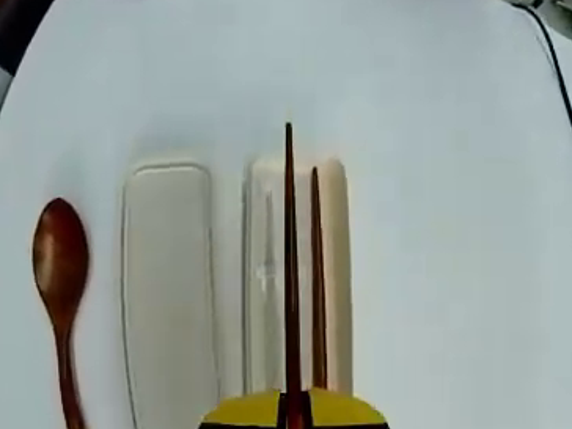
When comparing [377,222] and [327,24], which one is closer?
[377,222]

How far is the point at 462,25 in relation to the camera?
0.899 feet

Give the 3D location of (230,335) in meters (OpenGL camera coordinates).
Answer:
(-0.029, -0.063, -0.165)

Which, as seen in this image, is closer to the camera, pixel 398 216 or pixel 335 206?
pixel 335 206

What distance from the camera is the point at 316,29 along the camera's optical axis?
0.23 m

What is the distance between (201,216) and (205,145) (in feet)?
0.14

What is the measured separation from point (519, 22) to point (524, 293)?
369 millimetres

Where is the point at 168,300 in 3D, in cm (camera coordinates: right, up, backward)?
(-6.2, -4.5, -16.5)

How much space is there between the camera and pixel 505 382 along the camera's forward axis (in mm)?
178

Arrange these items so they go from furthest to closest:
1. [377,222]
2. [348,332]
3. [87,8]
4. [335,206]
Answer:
1. [87,8]
2. [377,222]
3. [335,206]
4. [348,332]

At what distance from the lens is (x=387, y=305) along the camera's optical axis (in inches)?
7.17

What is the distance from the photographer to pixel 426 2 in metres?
0.28

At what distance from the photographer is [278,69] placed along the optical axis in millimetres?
217

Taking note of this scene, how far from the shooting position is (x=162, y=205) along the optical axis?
0.588 ft

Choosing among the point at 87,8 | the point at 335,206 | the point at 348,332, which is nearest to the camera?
the point at 348,332

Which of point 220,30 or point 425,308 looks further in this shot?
point 220,30

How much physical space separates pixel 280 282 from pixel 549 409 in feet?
0.84

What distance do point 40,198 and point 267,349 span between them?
6.63 inches

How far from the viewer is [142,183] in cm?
18.1

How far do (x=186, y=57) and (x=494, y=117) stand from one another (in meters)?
0.25

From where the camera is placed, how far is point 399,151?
0.21 m

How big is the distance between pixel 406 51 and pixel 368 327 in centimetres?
21.9

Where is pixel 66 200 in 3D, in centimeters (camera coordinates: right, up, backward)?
(-13.4, 1.1, -17.2)
